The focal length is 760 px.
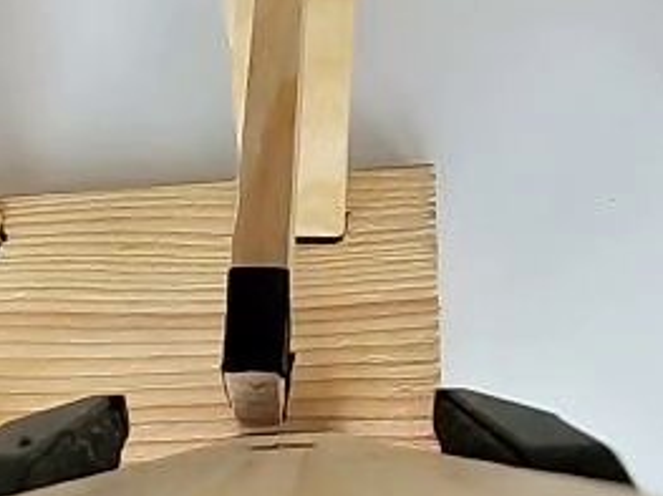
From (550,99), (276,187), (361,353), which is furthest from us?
(550,99)

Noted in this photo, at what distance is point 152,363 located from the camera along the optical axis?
0.699ft

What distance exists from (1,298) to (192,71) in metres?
0.152

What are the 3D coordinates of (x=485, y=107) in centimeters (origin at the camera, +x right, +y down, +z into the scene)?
(5.9, -5.3, 31.6)

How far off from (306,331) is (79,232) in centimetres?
8.0

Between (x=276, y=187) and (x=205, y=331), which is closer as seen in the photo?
(x=276, y=187)

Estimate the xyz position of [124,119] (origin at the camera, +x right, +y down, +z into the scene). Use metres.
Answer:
(-0.089, -0.055, 0.333)

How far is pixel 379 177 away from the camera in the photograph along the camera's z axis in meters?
0.274

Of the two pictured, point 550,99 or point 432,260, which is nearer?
point 432,260

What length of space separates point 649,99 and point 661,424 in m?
0.127

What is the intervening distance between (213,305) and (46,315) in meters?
0.051

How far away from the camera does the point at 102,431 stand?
99 mm

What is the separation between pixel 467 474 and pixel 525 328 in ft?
0.636

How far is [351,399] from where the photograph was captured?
205 mm

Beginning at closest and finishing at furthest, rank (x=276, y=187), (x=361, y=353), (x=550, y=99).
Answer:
(x=276, y=187), (x=361, y=353), (x=550, y=99)

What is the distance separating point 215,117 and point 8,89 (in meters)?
0.102

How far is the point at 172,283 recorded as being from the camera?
0.225 metres

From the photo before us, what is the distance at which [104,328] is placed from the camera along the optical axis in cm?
21.9

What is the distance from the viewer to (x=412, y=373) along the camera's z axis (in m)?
0.208

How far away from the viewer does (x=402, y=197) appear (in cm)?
25.9

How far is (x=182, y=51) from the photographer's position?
1.144ft

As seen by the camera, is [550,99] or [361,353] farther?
[550,99]

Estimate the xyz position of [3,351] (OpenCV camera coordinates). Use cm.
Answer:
(-9.8, 3.0, 21.8)
